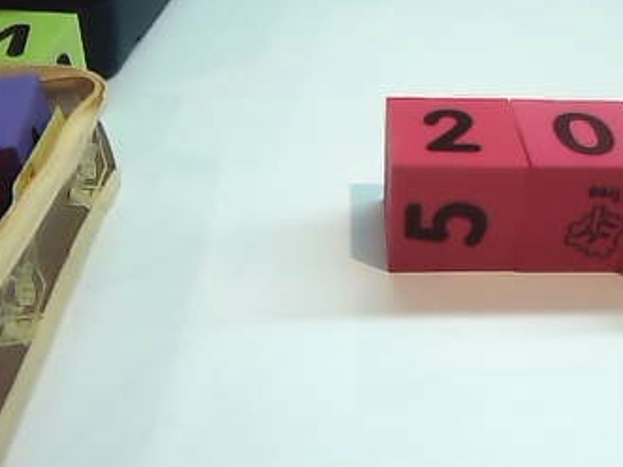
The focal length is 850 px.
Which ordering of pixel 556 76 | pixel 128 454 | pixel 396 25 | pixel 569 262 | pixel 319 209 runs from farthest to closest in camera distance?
pixel 396 25, pixel 556 76, pixel 319 209, pixel 569 262, pixel 128 454

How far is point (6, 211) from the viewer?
0.964 ft

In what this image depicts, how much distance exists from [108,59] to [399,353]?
0.238 m

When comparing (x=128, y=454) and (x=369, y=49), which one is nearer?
(x=128, y=454)

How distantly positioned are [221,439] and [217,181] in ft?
0.460

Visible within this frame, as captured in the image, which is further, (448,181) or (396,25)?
(396,25)

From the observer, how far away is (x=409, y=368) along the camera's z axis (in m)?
0.294

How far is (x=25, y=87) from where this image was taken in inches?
13.41

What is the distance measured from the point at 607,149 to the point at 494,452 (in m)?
0.120

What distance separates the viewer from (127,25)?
45.8 cm

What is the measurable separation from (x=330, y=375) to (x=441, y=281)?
63 mm

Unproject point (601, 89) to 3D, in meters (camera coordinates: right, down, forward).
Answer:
(0.158, -0.079, 0.448)

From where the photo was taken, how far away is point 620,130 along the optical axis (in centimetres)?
31.8

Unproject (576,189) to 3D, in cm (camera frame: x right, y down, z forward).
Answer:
(9.7, -1.6, 30.5)

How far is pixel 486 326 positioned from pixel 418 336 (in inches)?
1.00

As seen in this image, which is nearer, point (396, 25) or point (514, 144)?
point (514, 144)

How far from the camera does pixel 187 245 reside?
1.149 ft

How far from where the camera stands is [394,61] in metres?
0.476

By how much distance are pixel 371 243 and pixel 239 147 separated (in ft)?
0.306

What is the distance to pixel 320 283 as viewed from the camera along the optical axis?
329 millimetres

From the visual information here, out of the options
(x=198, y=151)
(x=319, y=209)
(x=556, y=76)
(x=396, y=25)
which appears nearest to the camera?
(x=319, y=209)

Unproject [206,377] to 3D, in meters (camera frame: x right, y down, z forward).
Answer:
(-0.034, 0.047, 0.295)

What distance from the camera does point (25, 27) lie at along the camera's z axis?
394mm
